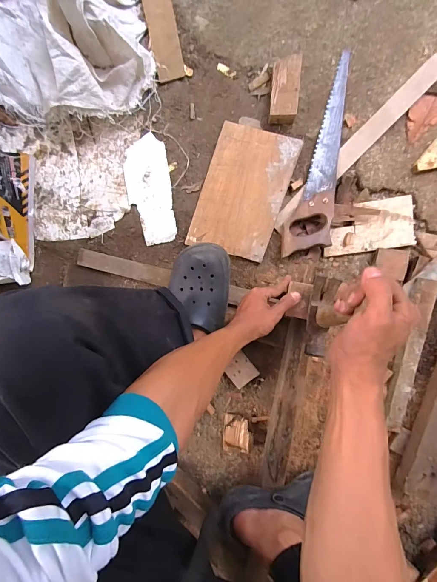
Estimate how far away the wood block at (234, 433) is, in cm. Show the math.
Edges: (238, 415), (238, 452)
Actual span ~ 8.1 cm
Span in the image = 452 - 415 = 37 px
Focal length ~ 310 px
Depth = focal length * actual span / span in the image = 310 * 8.1 / 37 = 67.9 cm
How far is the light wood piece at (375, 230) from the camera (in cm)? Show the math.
Edges: (324, 250), (415, 237)
Actual span ~ 19.3 cm
Span in the image = sqrt((415 - 324)**2 + (250 - 237)**2) = 92 px
Depth = focal length * actual span / span in the image = 310 * 19.3 / 92 = 65.0 cm
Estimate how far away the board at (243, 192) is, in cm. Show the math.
Edges: (271, 132), (230, 256)
Actual span ~ 28.2 cm
Span in the image = sqrt((271 - 230)**2 + (256 - 132)**2) = 131 px
Depth = focal length * actual span / span in the image = 310 * 28.2 / 131 = 66.7 cm
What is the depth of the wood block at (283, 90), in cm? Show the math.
Edges: (288, 55), (282, 126)
Actual span ~ 14.6 cm
Span in the image = sqrt((288 - 282)**2 + (126 - 55)**2) = 71 px
Depth = focal length * actual span / span in the image = 310 * 14.6 / 71 = 63.7 cm
